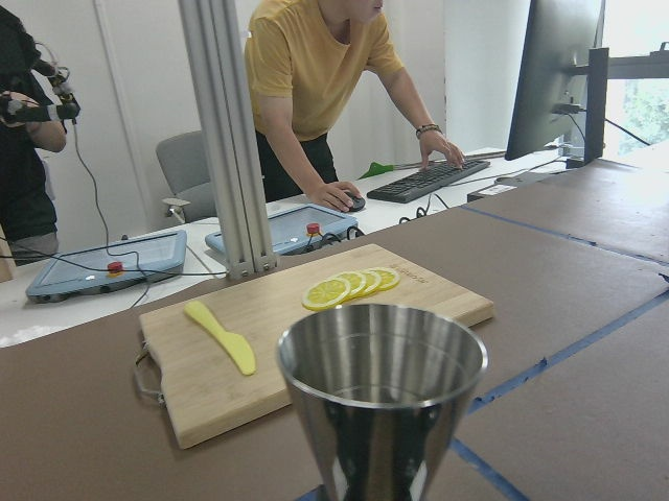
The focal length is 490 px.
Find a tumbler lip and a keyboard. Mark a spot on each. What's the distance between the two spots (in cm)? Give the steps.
Tumbler lip: pixel (465, 386), depth ≈ 18.4 cm
Keyboard: pixel (421, 183), depth ≈ 137.4 cm
Gap in the image plane ≈ 31.6 cm
Depth gap = 137.4 - 18.4 = 119.0 cm
Distance = √(gap in the image plane² + depth gap²) = √(31.6² + 119.0²) = 123.1 cm
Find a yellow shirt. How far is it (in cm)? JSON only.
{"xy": [296, 60], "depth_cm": 144.6}
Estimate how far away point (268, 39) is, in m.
1.39
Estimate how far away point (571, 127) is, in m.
1.25
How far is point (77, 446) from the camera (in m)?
0.40
